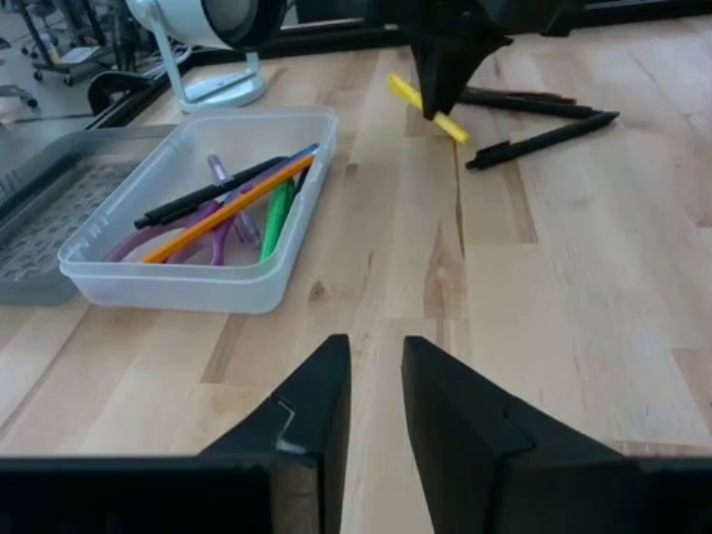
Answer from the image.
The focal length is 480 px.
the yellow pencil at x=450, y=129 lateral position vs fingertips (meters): right: 0.09
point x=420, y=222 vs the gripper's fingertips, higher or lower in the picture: higher
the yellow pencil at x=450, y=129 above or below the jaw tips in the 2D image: above
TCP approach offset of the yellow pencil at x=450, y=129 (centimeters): 32
